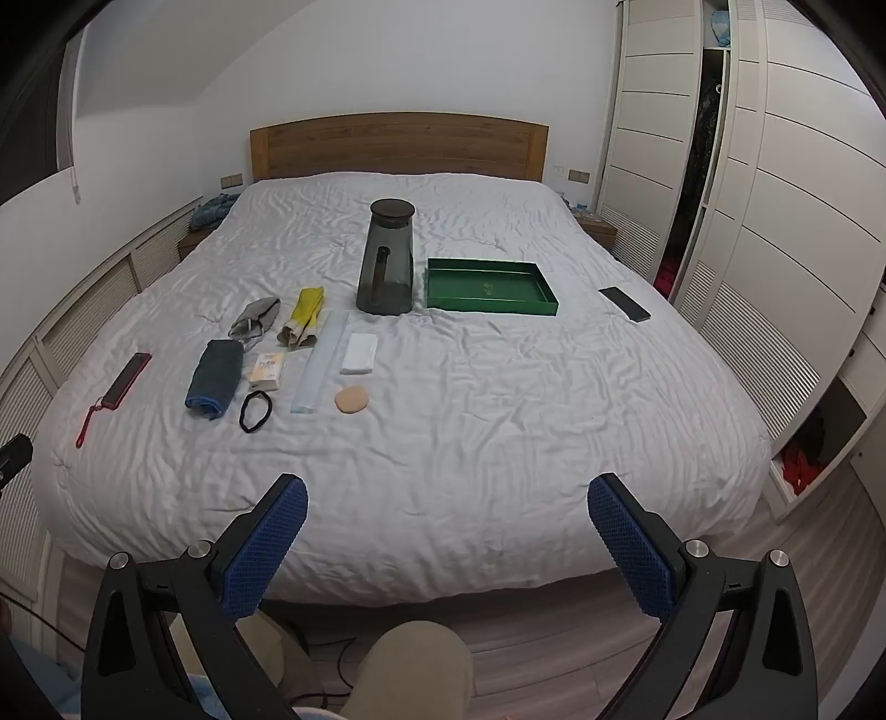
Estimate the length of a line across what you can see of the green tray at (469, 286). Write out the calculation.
Real span ≈ 32.5 cm
Opposite edges: (426, 283), (550, 289)
Apparent span = √((550 - 426)² + (289 - 283)²) = 124 px
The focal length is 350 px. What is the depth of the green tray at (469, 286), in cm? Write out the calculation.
Distance = focal length × real span / apparent span = 350 × 32.5 / 124 = 91.7 cm
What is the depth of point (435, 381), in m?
0.59
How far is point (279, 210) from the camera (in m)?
1.36
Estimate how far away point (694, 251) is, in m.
1.38
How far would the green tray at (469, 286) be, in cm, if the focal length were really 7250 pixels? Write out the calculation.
Distance = focal length × real span / apparent span = 7250 × 32.5 / 124 = 1900.2 cm
